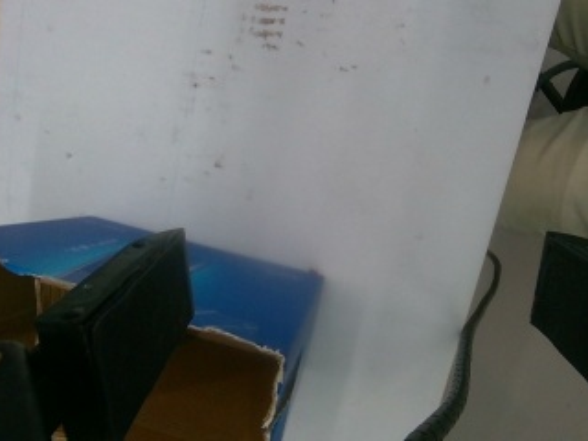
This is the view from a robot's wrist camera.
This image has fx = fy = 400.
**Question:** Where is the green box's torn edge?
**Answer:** The box with the torn edge is blue, at the lower left.

**Question:** Give me the depth of the blue box located at (234, 294). Use inches. A rough figure will do. Use a full sentence.
**Answer:** The range from the camera to the blue box located at (234, 294) is 11 inches.

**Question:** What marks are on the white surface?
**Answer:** Small brownish smudges and specks.

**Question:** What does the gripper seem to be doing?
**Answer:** Reaching for or handling an open cardboard box.

**Question:** the depth at the point at (276, 90) (inches)? A rough figure will do. Use a full sentence.
**Answer:** From where the picture was taken, the point at (276, 90) is about 14 inches away.

